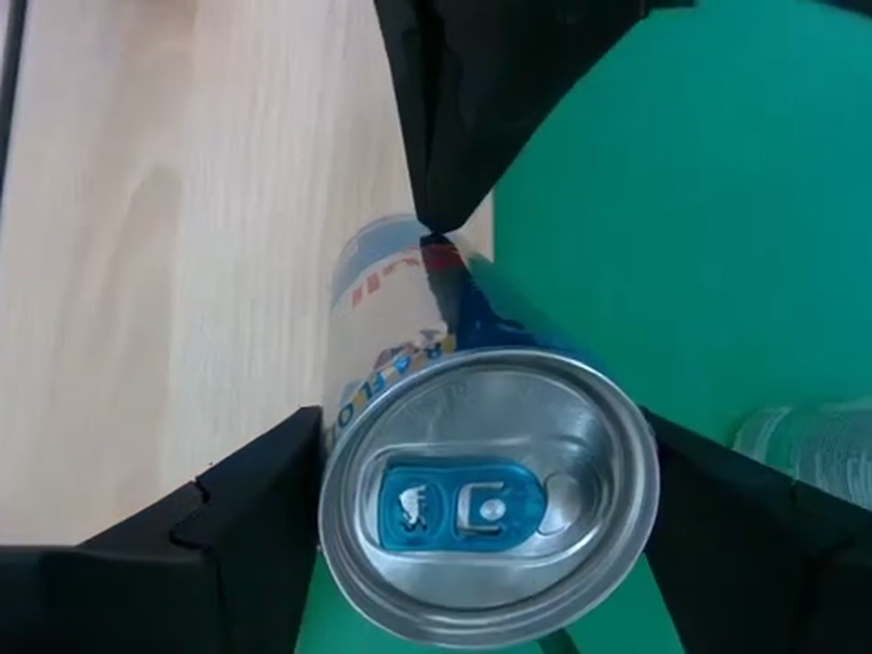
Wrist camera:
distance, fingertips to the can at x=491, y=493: 1.1 inches
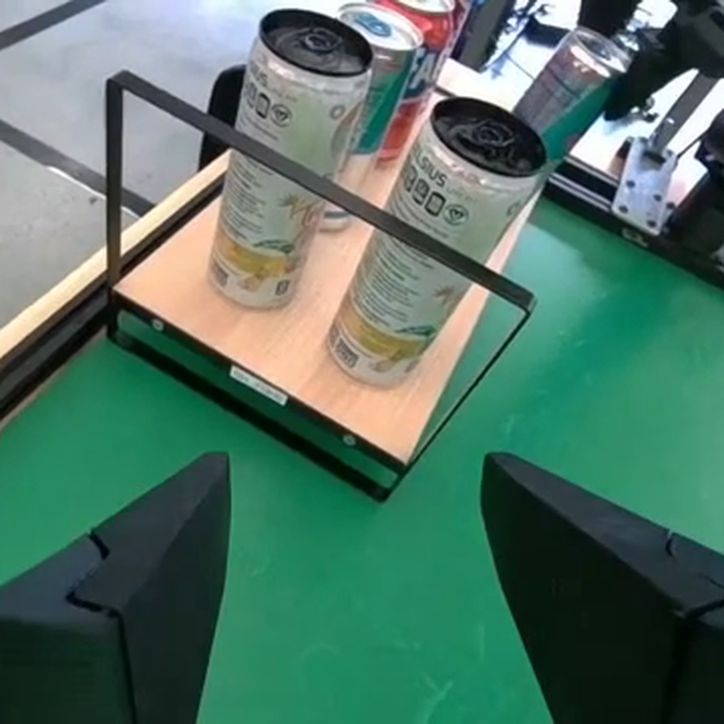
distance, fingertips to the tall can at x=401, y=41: 13.5 inches
